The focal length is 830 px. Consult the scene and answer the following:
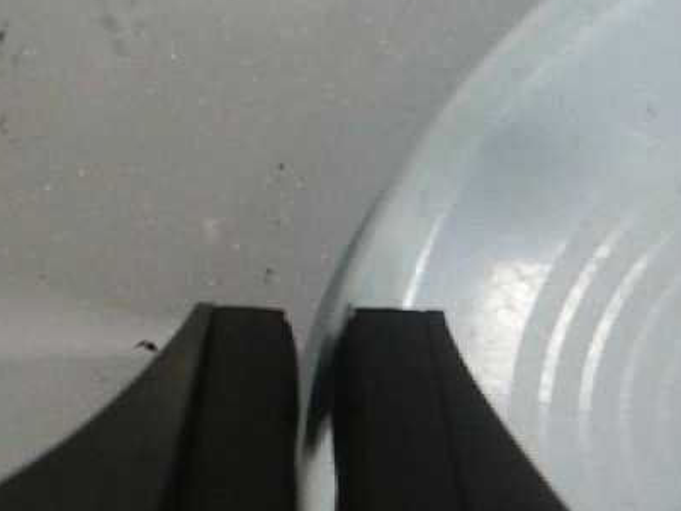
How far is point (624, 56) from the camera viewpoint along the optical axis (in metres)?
0.126

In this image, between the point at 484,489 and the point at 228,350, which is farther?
the point at 228,350

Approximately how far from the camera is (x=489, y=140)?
12.8 centimetres

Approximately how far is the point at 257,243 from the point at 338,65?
3.1cm

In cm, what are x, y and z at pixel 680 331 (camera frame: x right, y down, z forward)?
(5.5, 1.2, 13.9)

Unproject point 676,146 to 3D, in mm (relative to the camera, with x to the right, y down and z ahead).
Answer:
(52, -17, 131)

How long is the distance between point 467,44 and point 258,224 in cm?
4.3

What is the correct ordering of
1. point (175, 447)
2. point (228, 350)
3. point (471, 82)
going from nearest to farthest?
point (175, 447)
point (228, 350)
point (471, 82)

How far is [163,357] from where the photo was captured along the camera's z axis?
0.100 m

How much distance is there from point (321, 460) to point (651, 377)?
56 millimetres

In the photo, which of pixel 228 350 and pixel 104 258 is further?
pixel 104 258

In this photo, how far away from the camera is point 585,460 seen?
144 millimetres

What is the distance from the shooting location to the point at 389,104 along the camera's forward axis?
0.127 meters

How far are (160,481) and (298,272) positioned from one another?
6.2 centimetres

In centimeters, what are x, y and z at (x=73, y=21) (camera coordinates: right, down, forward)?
(-3.9, -3.4, 11.9)

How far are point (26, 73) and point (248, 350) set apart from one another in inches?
2.15

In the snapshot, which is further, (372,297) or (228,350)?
(372,297)

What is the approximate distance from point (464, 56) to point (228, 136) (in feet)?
0.126

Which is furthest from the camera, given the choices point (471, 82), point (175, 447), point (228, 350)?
point (471, 82)

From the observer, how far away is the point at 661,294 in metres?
0.137

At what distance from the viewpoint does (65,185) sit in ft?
0.415

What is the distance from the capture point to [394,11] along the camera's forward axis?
0.405ft

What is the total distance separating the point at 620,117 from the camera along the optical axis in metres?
0.129
